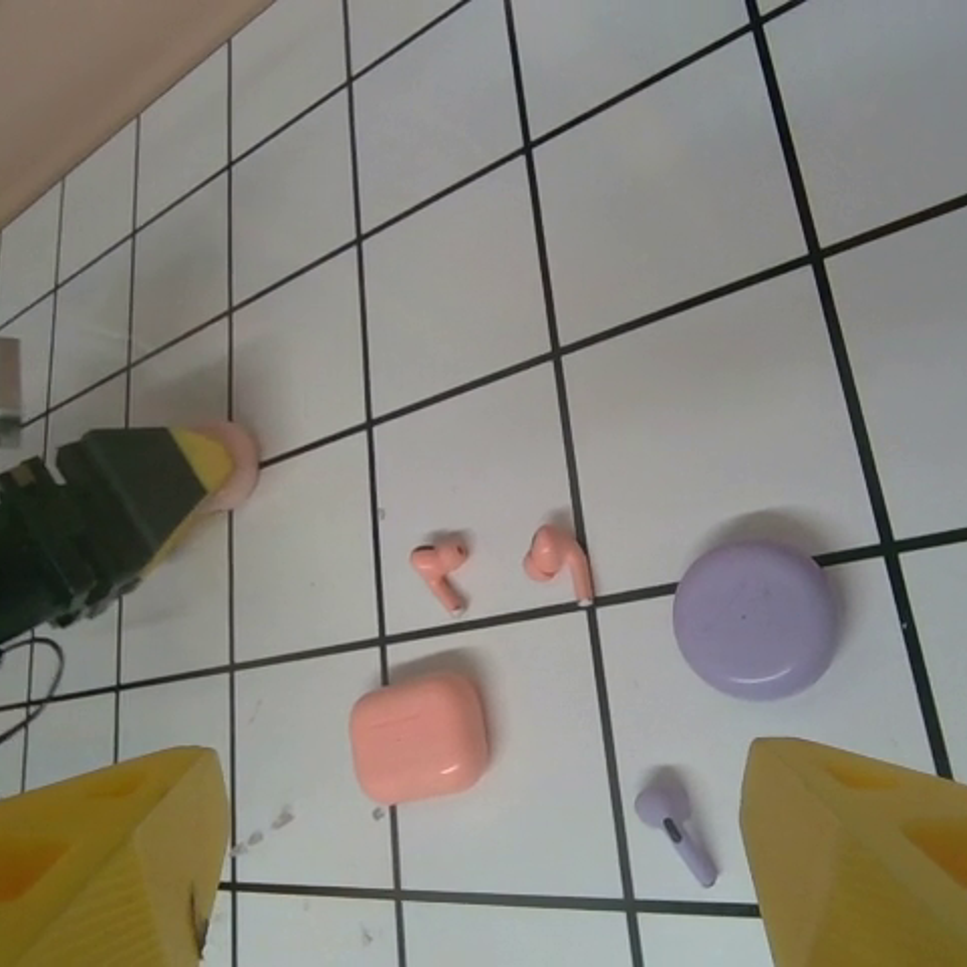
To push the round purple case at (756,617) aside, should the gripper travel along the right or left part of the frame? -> right
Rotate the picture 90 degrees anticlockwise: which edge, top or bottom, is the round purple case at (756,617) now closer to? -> top
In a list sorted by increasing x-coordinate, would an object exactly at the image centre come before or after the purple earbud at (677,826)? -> before
